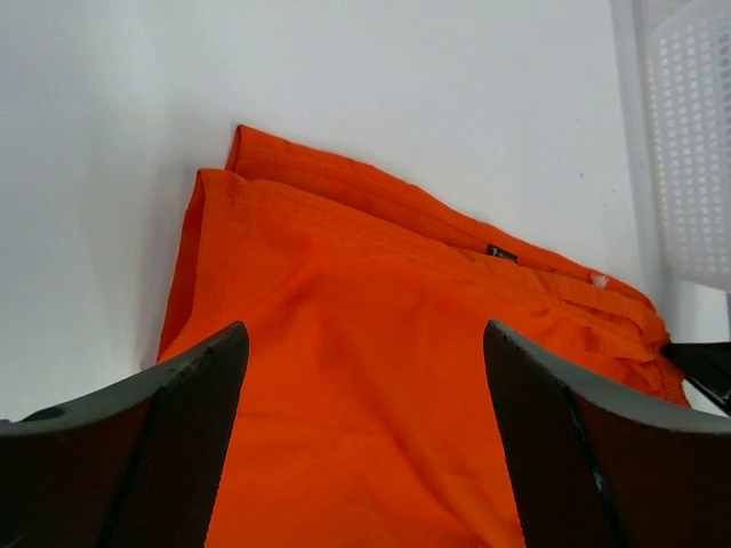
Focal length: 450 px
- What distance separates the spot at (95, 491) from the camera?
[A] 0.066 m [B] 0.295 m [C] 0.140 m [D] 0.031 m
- [A]
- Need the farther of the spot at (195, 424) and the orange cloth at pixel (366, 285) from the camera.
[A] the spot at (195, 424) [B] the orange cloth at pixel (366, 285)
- [B]
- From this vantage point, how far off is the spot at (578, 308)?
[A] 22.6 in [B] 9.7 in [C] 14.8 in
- [C]
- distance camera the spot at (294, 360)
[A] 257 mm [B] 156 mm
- [A]
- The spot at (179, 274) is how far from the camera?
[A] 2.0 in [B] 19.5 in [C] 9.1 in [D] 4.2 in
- [C]
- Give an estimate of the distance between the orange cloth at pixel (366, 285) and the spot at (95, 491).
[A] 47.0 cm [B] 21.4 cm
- [B]
